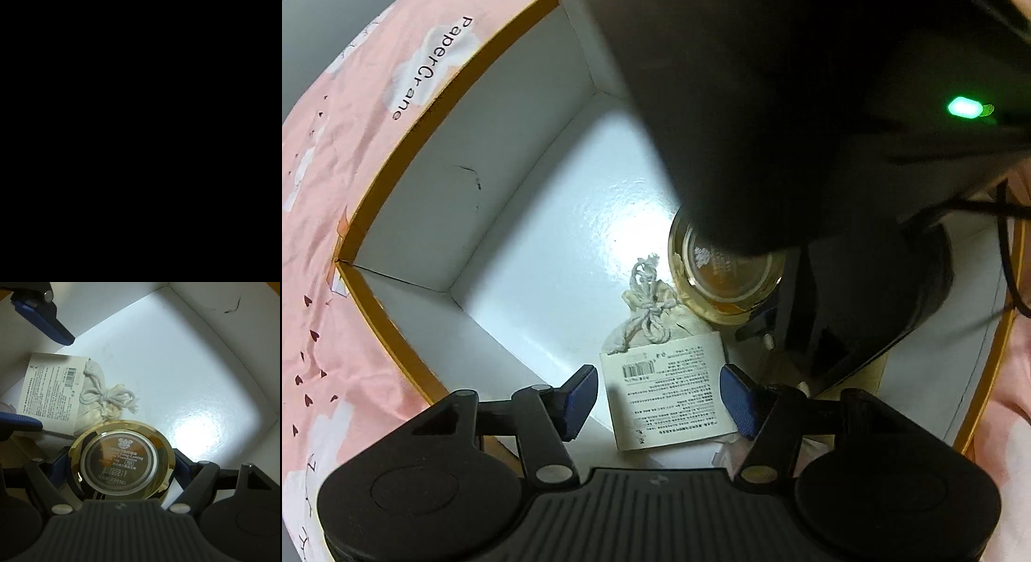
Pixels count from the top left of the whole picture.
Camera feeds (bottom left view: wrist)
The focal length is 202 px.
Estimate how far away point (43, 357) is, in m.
0.166
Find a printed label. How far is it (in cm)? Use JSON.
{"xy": [52, 389], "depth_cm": 15.9}
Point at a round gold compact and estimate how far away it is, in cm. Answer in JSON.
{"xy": [122, 462], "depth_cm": 11.3}
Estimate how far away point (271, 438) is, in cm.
15.4
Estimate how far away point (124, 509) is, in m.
0.055
